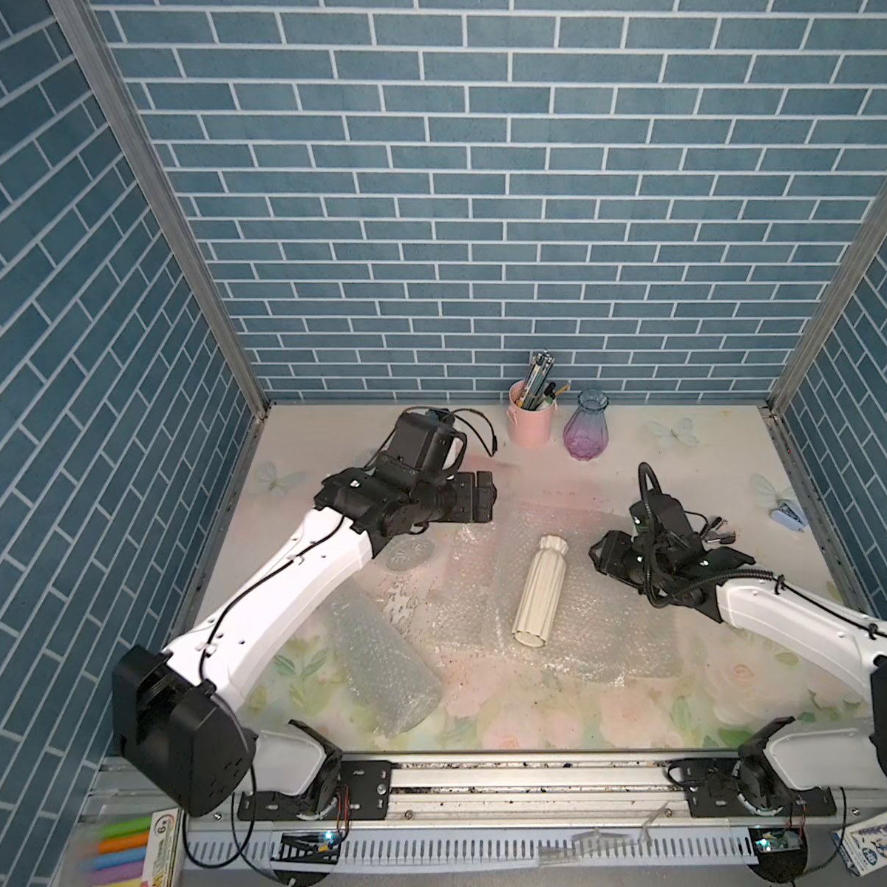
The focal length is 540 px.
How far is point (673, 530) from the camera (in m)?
0.679
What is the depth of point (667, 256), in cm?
99.5
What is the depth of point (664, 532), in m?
0.678
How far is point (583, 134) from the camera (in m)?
0.834
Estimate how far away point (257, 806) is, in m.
0.737
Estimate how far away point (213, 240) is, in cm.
97.3
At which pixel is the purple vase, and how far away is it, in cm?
(585, 431), 107.2 cm
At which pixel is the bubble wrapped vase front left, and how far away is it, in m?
(395, 688), 0.765 m
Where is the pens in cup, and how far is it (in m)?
(539, 392), 1.101 m
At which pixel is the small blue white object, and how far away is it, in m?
(789, 514), 1.031 m
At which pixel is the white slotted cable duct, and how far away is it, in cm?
(253, 850), 71.2 cm
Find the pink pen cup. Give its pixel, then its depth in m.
(531, 428), 1.097 m
